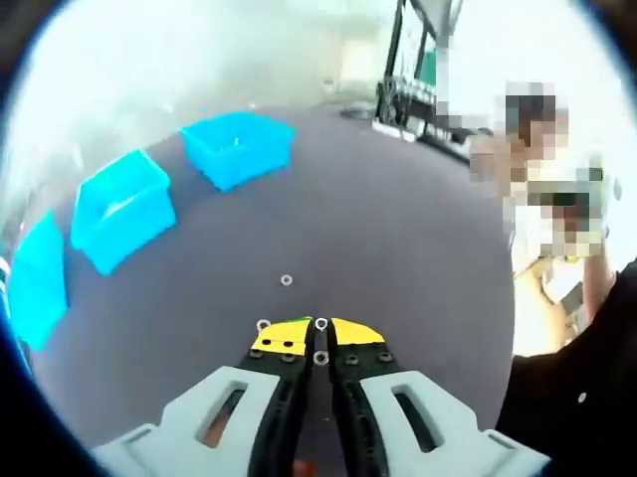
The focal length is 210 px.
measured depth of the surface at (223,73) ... 15.3 in
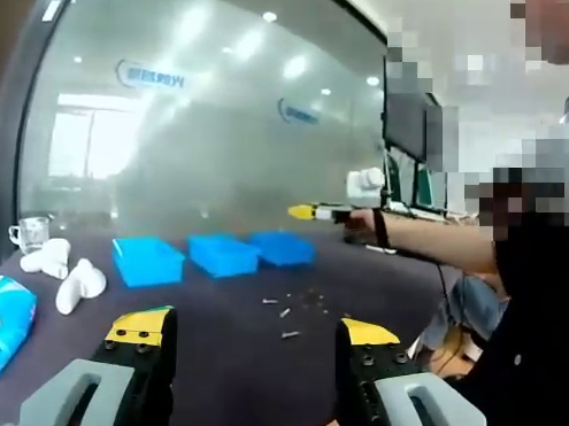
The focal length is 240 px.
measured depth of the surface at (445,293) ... 18.3 in
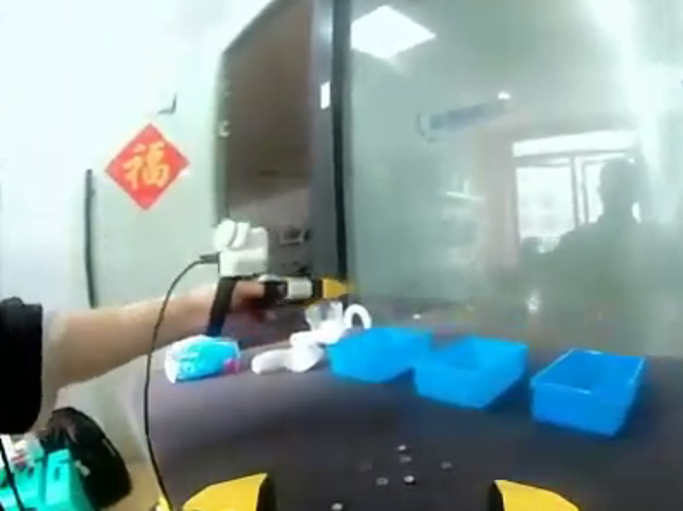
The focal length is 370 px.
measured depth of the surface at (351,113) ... 43.2 in
